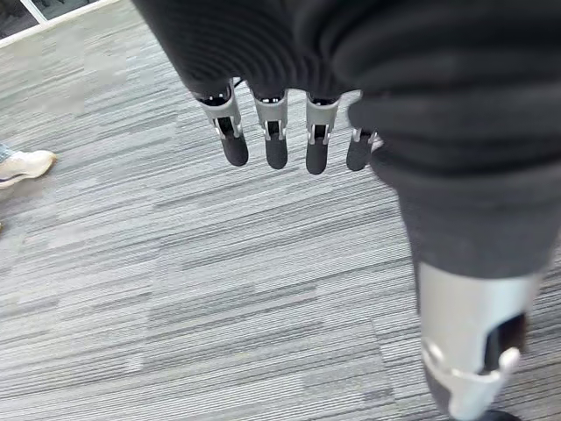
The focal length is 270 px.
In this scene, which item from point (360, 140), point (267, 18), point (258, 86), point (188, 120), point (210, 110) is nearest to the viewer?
point (267, 18)

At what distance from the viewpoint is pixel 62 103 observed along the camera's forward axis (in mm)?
1081

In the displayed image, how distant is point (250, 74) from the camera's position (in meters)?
0.081

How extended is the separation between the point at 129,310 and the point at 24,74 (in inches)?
59.08

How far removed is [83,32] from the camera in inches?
56.56

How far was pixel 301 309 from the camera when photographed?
0.487 metres

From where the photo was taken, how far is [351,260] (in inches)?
20.08

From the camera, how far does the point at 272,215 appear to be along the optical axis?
2.007 feet

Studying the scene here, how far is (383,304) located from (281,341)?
0.595ft

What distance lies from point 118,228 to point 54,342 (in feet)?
0.888

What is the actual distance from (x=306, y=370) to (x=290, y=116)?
2.104 feet

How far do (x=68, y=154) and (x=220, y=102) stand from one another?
1070 mm

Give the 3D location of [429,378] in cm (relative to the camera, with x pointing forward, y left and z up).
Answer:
(7.9, -4.1, -4.3)

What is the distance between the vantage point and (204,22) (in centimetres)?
6.6

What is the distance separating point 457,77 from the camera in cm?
4.6

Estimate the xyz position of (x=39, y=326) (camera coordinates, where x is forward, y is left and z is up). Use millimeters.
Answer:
(587, 523, -212)

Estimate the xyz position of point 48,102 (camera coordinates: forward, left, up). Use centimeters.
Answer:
(111.1, 95.3, 50.3)

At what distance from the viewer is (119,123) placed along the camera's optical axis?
94.6 centimetres

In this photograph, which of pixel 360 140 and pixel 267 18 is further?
pixel 360 140

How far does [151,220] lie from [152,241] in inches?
2.58

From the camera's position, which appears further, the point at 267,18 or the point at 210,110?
the point at 210,110

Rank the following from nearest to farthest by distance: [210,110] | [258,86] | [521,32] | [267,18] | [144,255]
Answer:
[521,32], [267,18], [258,86], [210,110], [144,255]

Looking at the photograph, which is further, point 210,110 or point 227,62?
point 210,110
